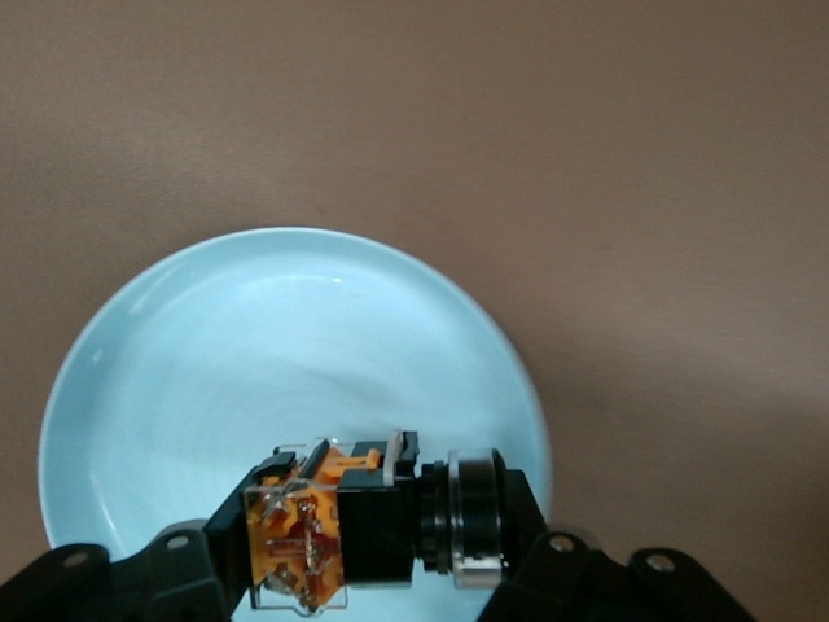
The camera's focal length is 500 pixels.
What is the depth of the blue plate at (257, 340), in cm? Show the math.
True size ≈ 16.8 cm
Opposite edges: (47, 410), (515, 355)
Apparent size = √((515 − 47)² + (410 − 355)²) = 471 px
Depth = focal length × true size ÷ apparent size = 500 × 16.8 ÷ 471 = 17.8 cm
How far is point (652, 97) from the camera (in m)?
0.195
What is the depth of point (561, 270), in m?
0.199
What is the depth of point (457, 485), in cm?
12.3
